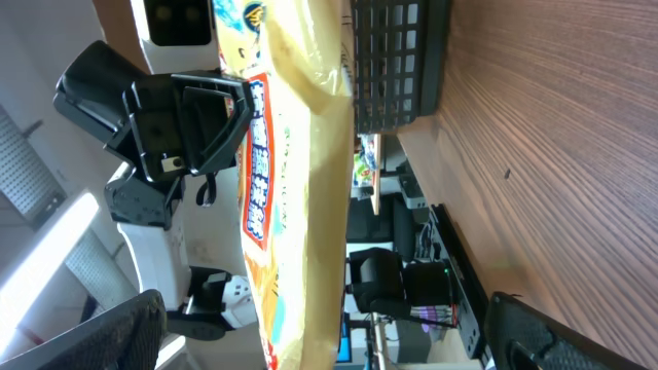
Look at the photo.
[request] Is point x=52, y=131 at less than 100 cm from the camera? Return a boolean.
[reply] false
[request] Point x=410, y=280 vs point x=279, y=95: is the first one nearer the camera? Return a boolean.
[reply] false
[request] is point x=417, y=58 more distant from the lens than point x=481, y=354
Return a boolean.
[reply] true
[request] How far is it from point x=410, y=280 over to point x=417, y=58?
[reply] about 34.2 cm
